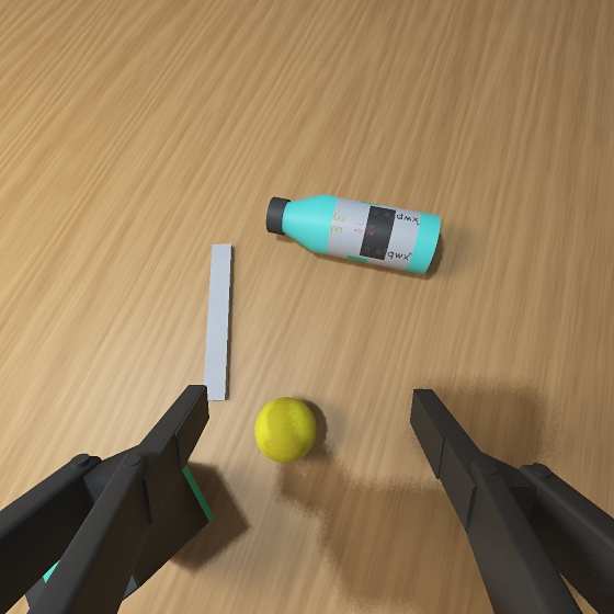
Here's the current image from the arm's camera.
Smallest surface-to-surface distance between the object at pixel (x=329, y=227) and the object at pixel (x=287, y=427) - 11.8 cm
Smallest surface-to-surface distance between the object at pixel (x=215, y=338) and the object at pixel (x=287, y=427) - 3.3 cm
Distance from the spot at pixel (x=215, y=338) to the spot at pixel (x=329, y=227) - 12.7 cm
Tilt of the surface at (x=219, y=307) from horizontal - 0 degrees
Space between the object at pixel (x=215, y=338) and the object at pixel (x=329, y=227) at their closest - 3.7 cm
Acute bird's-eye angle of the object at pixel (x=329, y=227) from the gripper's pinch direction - 13 degrees
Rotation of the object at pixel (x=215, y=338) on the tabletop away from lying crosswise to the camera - 88 degrees
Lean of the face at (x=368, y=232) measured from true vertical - 59 degrees
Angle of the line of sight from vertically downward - 19 degrees
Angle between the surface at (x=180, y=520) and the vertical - 0 degrees
